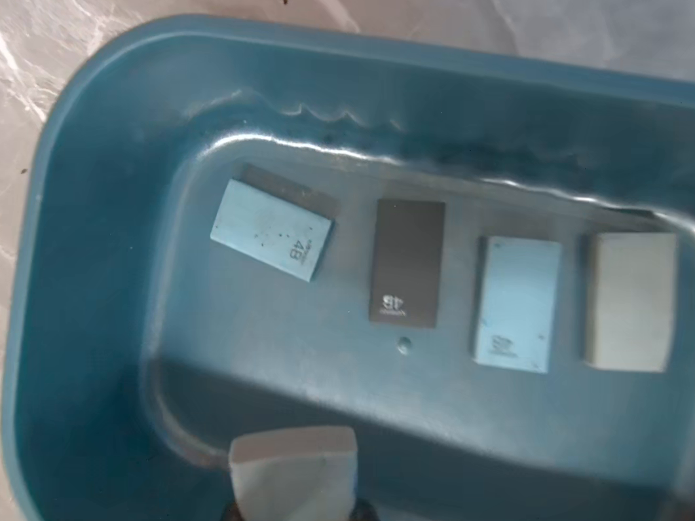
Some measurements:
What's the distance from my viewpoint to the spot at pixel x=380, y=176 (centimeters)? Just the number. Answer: 17.6
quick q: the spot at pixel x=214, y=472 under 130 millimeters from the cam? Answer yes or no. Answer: no
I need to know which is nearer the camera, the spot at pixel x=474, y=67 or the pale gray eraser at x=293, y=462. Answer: pale gray eraser at x=293, y=462
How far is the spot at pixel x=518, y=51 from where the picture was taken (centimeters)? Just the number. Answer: 17.5
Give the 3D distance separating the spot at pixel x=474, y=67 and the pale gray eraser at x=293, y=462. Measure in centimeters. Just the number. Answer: 9.4
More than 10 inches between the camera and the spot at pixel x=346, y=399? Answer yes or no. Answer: no
